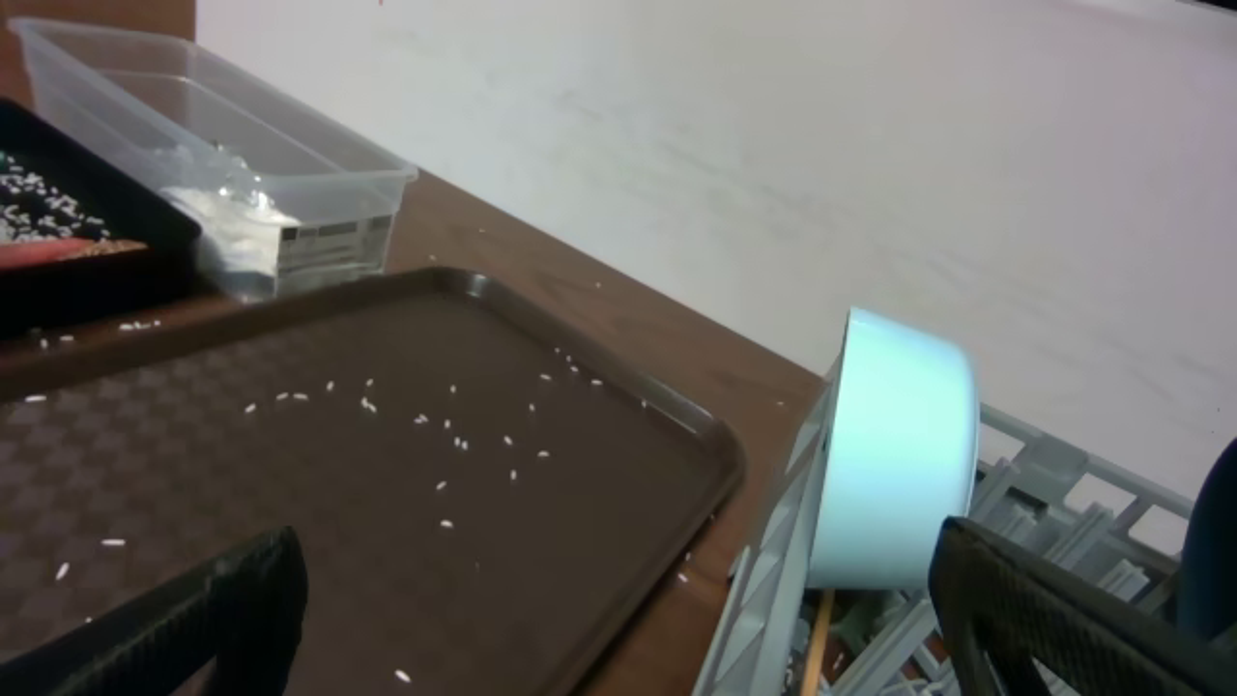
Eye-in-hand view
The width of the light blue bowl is 53 mm.
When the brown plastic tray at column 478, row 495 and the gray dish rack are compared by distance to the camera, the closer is the brown plastic tray.
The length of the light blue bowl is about 96 mm.
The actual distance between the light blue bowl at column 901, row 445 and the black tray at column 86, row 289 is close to 427 mm.
